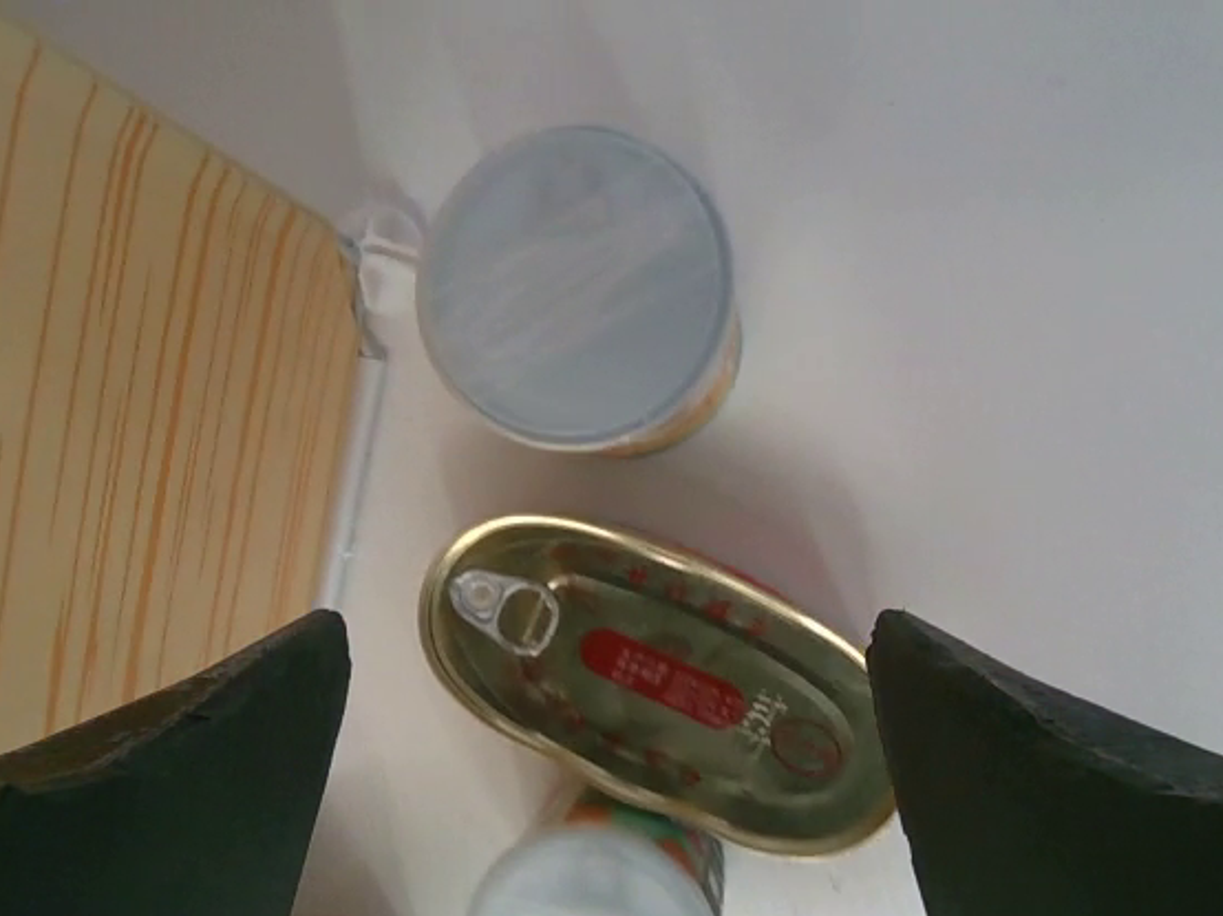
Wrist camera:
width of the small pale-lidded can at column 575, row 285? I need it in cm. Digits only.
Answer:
7.5
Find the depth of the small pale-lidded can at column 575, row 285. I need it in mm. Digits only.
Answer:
200
